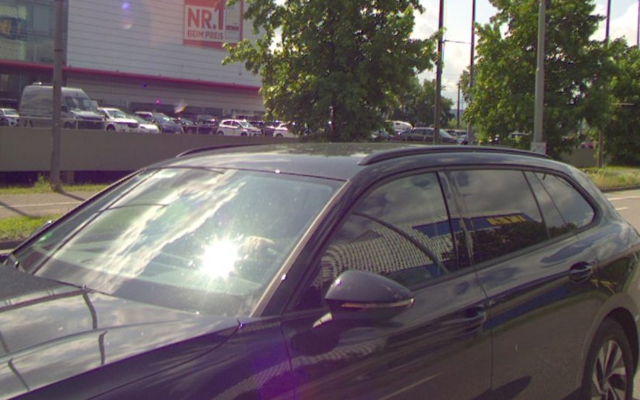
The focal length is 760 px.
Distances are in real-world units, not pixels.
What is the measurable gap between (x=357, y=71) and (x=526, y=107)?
523 inches

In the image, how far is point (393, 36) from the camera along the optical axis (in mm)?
22664

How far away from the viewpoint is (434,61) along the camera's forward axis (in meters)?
26.3

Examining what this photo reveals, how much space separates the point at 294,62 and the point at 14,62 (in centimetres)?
5430

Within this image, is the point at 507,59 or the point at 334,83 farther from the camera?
the point at 507,59

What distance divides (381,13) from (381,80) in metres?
2.61

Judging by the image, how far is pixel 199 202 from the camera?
301 cm

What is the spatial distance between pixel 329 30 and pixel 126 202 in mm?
21622

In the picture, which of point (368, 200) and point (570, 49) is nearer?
point (368, 200)

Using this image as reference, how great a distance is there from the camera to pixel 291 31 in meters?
24.7

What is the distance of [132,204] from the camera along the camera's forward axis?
332 centimetres

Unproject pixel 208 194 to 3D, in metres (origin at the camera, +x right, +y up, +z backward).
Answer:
(-0.45, 0.02, -3.00)

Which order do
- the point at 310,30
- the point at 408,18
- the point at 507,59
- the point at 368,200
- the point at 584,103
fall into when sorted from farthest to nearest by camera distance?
1. the point at 507,59
2. the point at 584,103
3. the point at 310,30
4. the point at 408,18
5. the point at 368,200

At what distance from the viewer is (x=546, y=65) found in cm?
3838

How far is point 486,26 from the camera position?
3617cm

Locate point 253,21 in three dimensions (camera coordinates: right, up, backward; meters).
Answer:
(-2.16, 5.65, -24.71)

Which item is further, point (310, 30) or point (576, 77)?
point (576, 77)

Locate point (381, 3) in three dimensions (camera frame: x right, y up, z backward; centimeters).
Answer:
(197, 621, -2532)

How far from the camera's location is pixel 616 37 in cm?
3741

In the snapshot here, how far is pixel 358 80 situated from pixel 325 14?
7.73 ft

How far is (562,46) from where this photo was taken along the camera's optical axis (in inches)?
1535

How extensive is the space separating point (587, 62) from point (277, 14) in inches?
729

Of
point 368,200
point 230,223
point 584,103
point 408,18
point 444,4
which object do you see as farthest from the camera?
point 584,103
